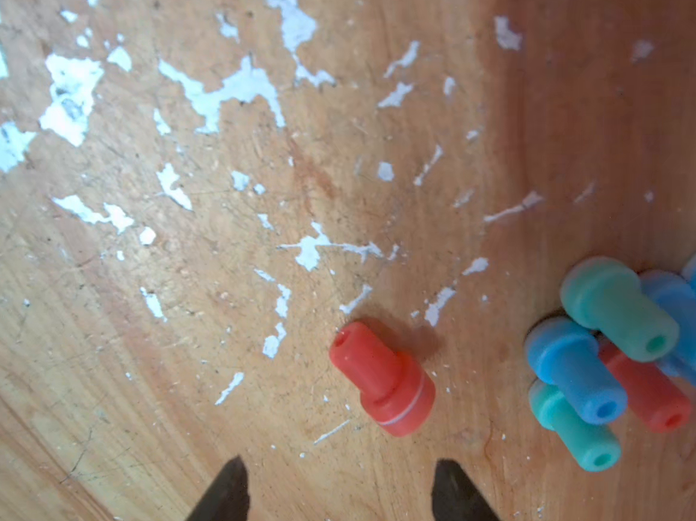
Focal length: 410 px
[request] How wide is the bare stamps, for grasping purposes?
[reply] 22 millimetres
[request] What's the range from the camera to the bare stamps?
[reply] 139 millimetres
